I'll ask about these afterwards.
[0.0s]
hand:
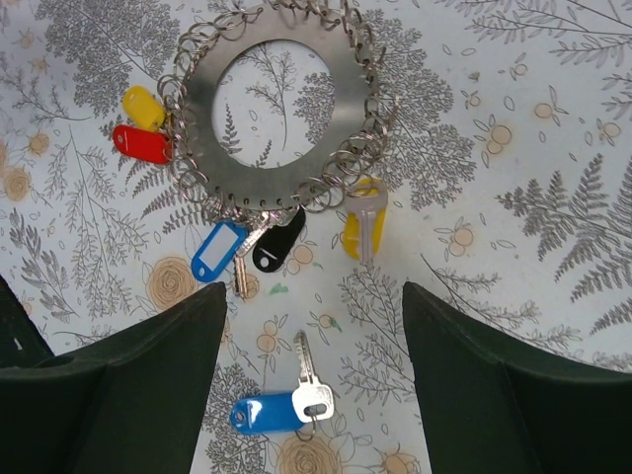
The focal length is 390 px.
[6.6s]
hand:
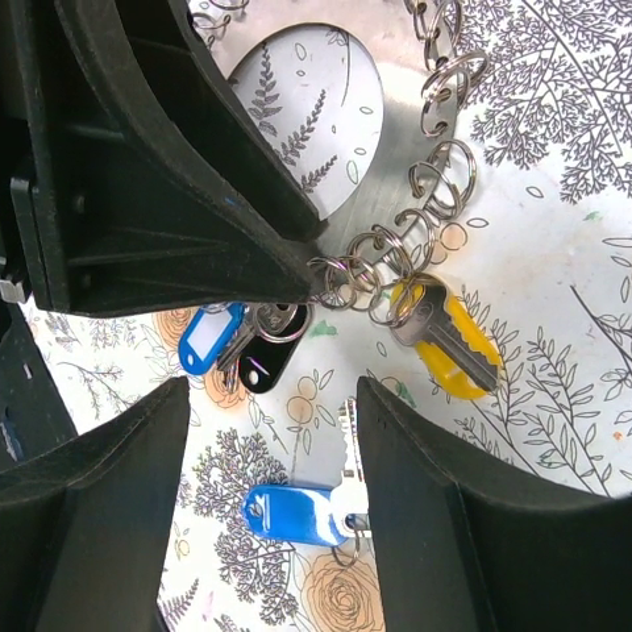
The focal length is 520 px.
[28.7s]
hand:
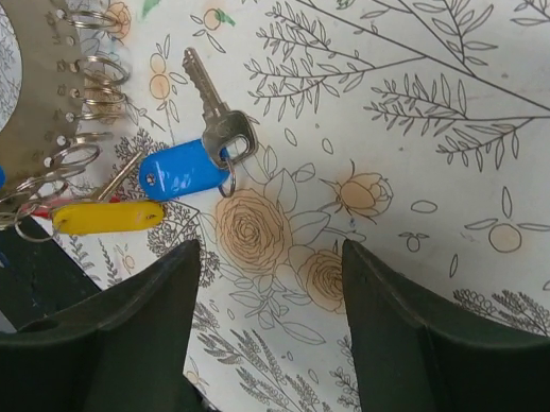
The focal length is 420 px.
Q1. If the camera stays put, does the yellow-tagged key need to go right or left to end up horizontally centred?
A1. right

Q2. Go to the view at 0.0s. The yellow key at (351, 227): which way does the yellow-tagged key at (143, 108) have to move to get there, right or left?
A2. right

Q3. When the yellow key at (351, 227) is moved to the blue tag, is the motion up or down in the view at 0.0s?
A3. down

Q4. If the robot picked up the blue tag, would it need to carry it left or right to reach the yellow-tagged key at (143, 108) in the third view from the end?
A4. left

